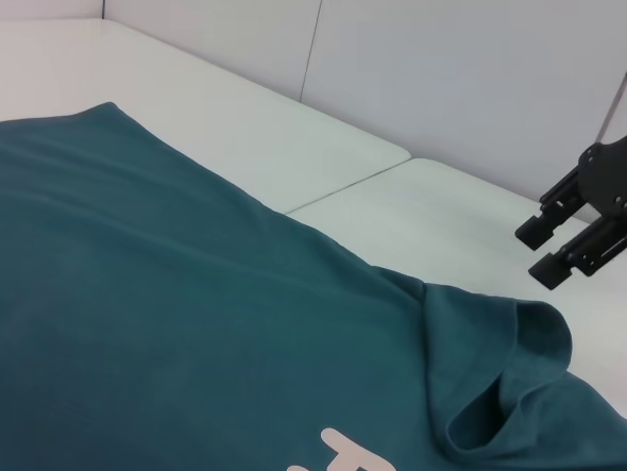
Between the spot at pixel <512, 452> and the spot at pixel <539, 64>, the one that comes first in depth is the spot at pixel <512, 452>.
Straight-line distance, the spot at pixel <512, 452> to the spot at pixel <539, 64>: 47 centimeters.
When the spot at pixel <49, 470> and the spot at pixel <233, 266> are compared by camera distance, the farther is the spot at pixel <233, 266>.
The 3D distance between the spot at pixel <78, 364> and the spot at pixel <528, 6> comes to 58 centimeters.
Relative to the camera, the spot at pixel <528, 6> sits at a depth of 70 centimeters.
